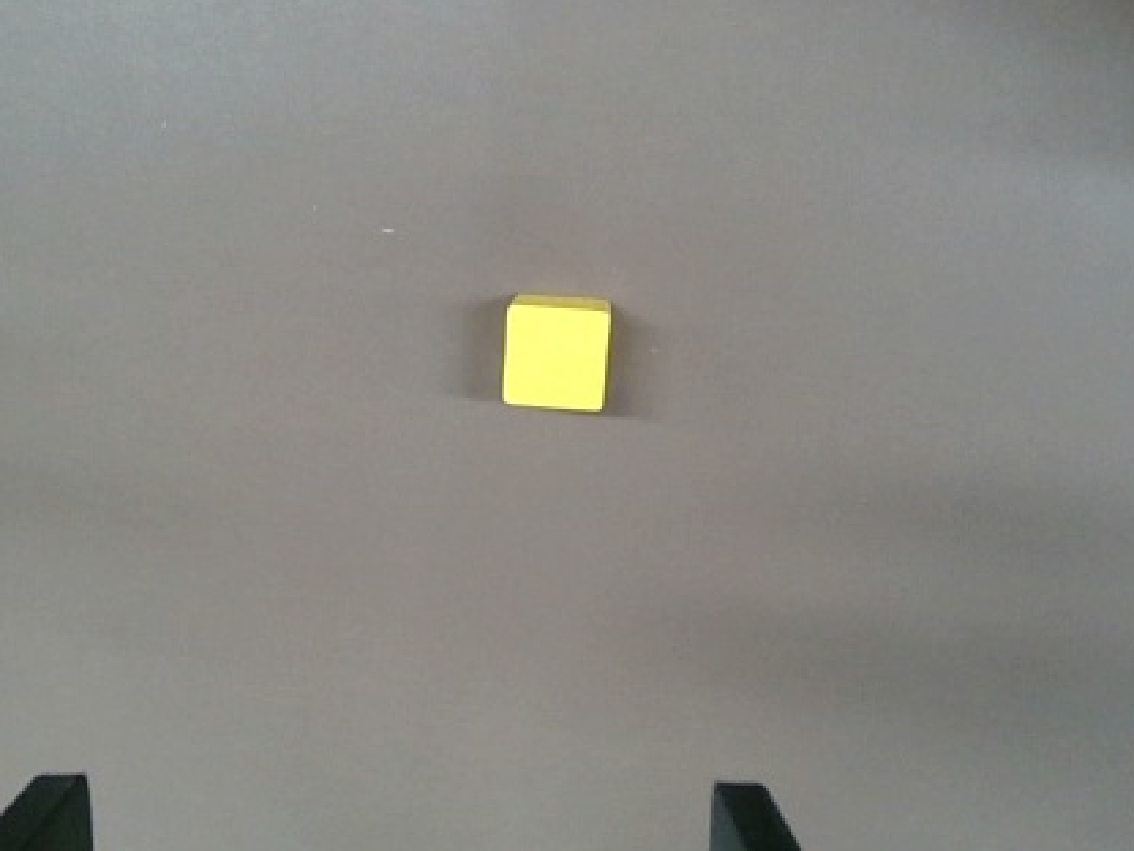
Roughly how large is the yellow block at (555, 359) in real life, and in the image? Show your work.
Actual size ~ 5.4 cm
Edge pixels: (553, 406), (560, 297)
Apparent size = sqrt((560 - 553)**2 + (406 - 297)**2) = 109 px
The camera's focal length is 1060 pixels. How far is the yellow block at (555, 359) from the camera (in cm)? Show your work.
Distance = focal length * actual size / apparent size = 1060 * 5.4 / 109 = 52.5 cm
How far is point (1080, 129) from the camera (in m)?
0.509
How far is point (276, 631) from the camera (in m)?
0.625
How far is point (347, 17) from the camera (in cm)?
53.6
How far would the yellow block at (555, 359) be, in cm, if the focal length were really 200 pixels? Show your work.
Distance = focal length * actual size / apparent size = 200 * 5.4 / 109 = 9.9 cm
